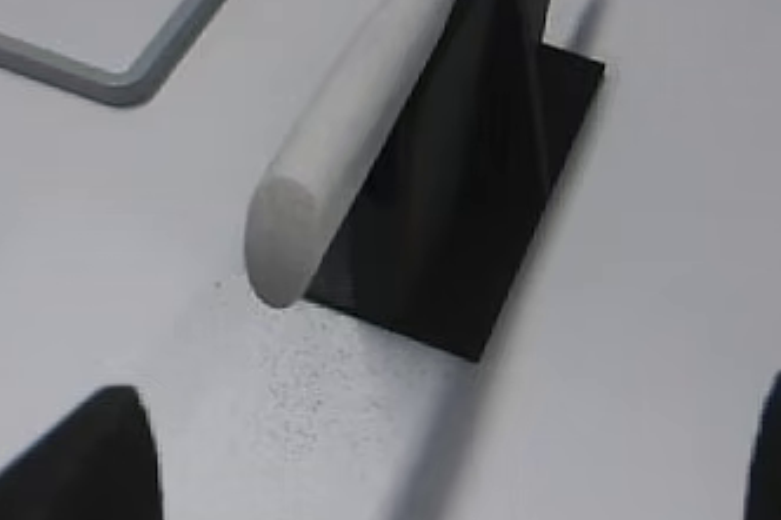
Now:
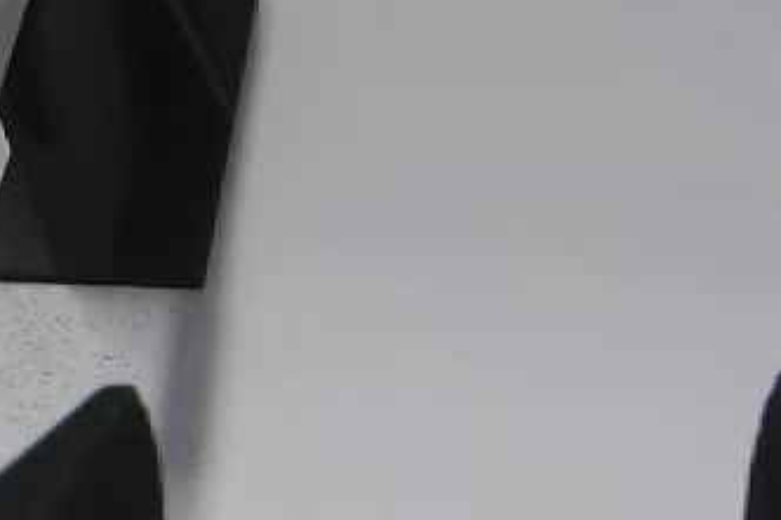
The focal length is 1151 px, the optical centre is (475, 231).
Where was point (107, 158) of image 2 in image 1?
[429, 219]
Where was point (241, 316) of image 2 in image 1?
[506, 402]
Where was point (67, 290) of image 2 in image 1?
[355, 324]
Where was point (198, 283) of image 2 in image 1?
[476, 356]
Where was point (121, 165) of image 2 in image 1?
[437, 224]
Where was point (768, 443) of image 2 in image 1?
on the gripper
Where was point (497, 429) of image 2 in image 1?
out of view
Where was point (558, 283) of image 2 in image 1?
out of view
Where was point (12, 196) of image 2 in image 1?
hidden
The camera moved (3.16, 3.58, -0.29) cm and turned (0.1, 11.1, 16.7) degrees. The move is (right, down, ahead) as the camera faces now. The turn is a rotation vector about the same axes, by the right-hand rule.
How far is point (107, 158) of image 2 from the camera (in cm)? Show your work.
Same point in image 1: (429, 219)
Lens distortion: small
Corrected for the turn = (429, 219) rotated by (-0.1, -11.1, -16.7) degrees = (203, 268)
Parallax in y = 268 - 158 = 110 px
Pixels from centre = 268 - 231 = 37 px
Depth = (focal length × move down - pixels from centre × move ahead) / parallax = (1151 × 3.58 - 37 × (-0.29)) / 110 = (4120.58 - (-10.73)) / 110 = 4131.31 / 110 = 37.6 cm
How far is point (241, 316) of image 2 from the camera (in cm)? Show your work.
Same point in image 1: (506, 402)
Lens distortion: small
Corrected for the turn = (506, 402) rotated by (-0.1, -11.1, -16.7) degrees = (333, 422)
Parallax in y = 422 - 316 = 106 px
Pixels from centre = 422 - 231 = 191 px
Depth = (focal length × move down - pixels from centre × move ahead) / parallax = (1151 × 3.58 - 191 × (-0.29)) / 106 = (4120.58 - (-55.39)) / 106 = 4175.97 / 106 = 39.4 cm
